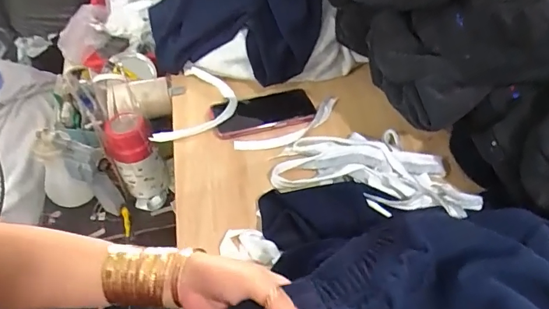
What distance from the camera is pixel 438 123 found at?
54.8cm

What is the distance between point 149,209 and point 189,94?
385 millimetres

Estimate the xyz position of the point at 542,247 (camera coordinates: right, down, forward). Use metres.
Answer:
(0.223, 0.077, 0.358)

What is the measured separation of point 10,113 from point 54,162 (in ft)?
1.732

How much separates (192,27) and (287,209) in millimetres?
511

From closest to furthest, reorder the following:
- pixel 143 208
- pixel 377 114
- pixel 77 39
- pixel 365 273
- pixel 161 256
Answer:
pixel 365 273 → pixel 161 256 → pixel 377 114 → pixel 143 208 → pixel 77 39

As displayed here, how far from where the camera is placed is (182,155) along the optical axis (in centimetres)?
64.0

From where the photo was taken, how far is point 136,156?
938mm

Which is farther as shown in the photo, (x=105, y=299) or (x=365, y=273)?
(x=105, y=299)

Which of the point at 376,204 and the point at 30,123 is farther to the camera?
the point at 30,123

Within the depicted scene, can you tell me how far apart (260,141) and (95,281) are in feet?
1.135

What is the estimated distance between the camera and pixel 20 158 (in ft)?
4.472

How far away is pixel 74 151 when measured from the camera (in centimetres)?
88.2

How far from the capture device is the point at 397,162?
1.935 feet

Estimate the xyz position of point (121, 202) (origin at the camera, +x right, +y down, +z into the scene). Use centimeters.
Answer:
(-35.9, 11.3, 100.9)

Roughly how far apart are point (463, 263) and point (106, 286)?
297 millimetres

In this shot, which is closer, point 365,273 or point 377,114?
point 365,273

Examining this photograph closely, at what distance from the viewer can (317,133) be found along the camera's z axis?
673 millimetres

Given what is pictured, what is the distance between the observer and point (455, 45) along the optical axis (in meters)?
0.484

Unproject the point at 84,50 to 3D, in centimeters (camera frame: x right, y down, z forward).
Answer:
(-56.8, -31.1, 128.5)

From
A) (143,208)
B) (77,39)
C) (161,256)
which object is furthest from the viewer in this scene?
(77,39)

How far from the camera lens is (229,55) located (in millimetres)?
736

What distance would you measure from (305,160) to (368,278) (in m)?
0.294
